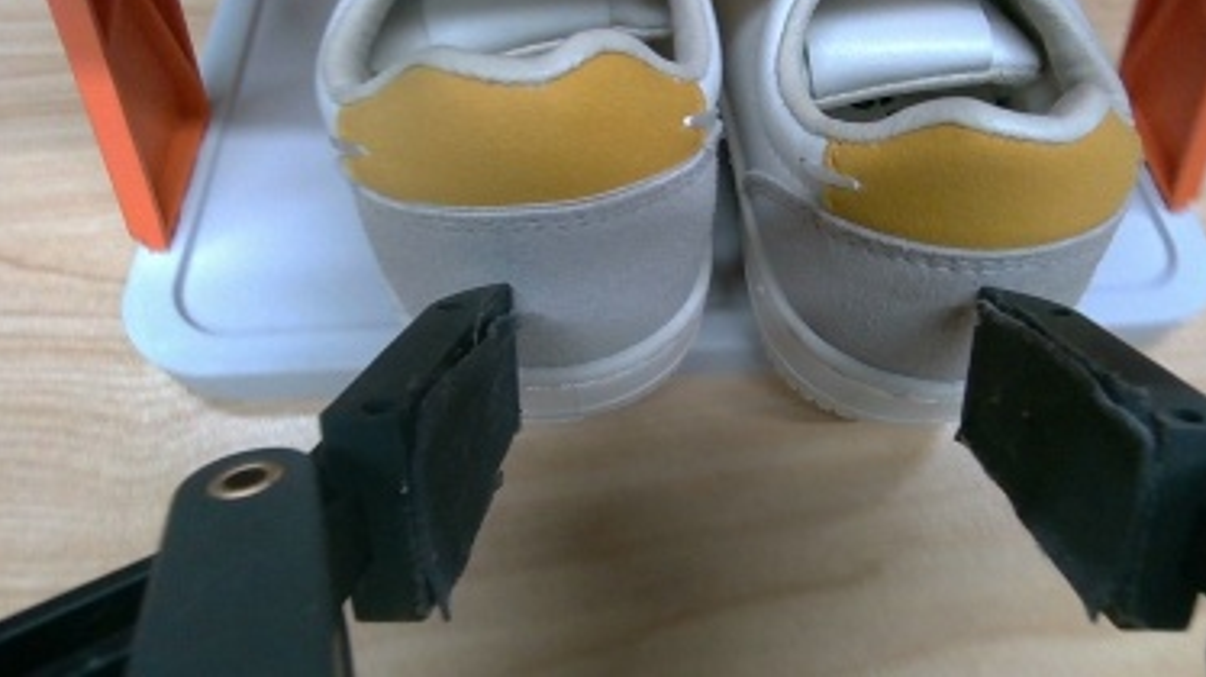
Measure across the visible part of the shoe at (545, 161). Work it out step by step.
Physical size ~ 4.6 cm
Edge pixels: (343, 161), (714, 161)
Size in the image = 714 - 343 = 371 px
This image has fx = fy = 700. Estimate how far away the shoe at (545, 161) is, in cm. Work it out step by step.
Distance = focal length * physical size / size in the image = 700 * 4.6 / 371 = 8.7 cm
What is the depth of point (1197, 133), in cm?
16.0
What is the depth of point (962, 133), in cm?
8.2
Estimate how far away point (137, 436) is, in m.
0.138
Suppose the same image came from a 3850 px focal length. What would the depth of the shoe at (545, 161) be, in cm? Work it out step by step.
Distance = focal length * physical size / size in the image = 3850 * 4.6 / 371 = 47.7 cm
